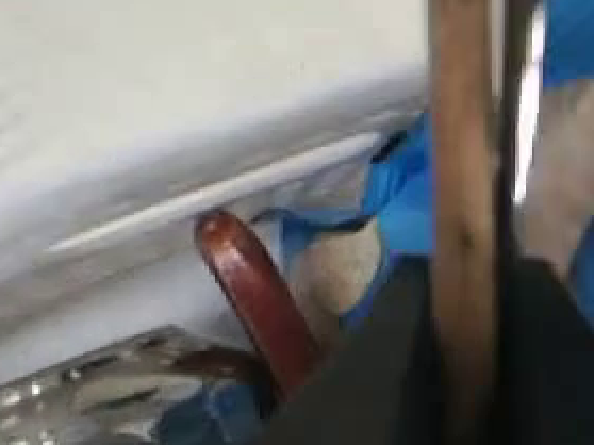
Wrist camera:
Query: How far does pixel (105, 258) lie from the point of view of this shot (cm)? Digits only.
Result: 22.1
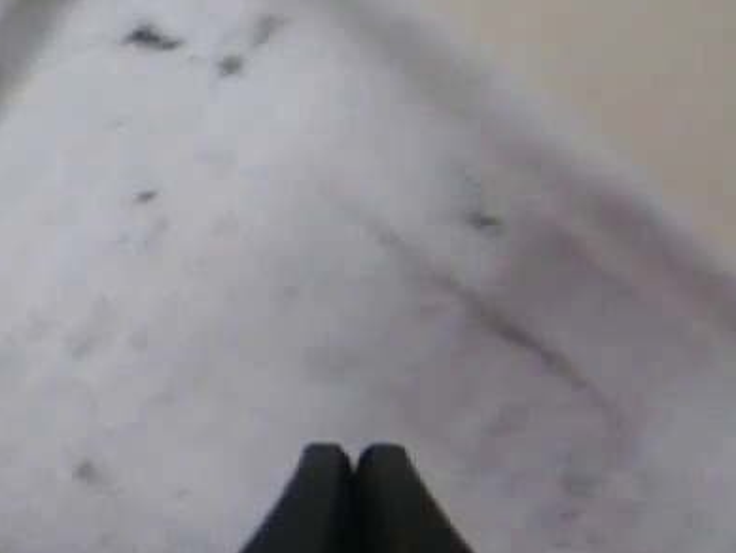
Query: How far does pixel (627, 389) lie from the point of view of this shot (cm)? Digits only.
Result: 17.5
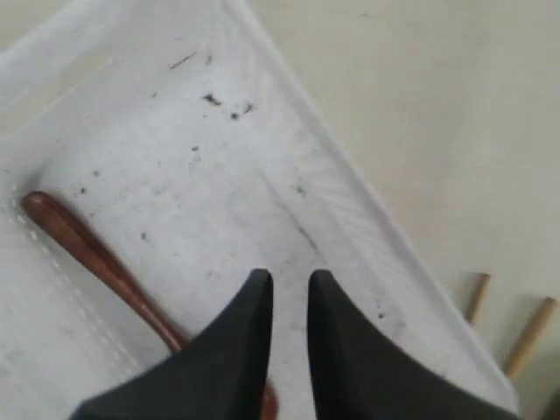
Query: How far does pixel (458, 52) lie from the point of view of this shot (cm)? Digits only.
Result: 22.4
